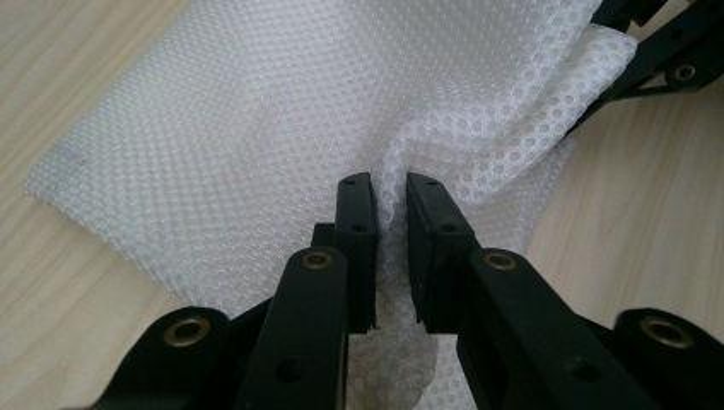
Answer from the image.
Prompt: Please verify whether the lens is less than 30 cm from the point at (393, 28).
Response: Yep

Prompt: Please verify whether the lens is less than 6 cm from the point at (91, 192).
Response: Nope

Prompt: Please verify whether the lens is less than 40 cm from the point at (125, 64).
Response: Yep

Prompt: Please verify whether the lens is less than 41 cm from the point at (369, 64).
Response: Yep

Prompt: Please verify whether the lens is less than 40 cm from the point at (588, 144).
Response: Yep

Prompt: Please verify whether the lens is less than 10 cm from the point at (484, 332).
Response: Yep

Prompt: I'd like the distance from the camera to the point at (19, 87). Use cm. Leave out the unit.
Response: 18.3

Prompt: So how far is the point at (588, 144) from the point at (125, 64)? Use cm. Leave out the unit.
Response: 24.4

